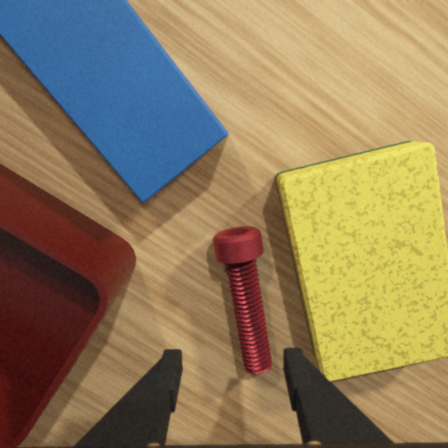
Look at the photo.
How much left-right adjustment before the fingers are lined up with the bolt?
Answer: 0.007 m to the right
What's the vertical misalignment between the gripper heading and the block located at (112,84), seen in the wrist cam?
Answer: 0.101 m up
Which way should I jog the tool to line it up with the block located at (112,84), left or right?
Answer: Left
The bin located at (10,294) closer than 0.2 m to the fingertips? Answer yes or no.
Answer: Yes
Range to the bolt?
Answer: About 0.206 m
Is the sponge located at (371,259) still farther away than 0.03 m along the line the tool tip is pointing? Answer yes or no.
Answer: Yes
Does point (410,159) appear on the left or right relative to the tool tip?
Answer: Right
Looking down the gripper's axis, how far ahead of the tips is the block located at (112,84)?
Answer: About 0.039 m
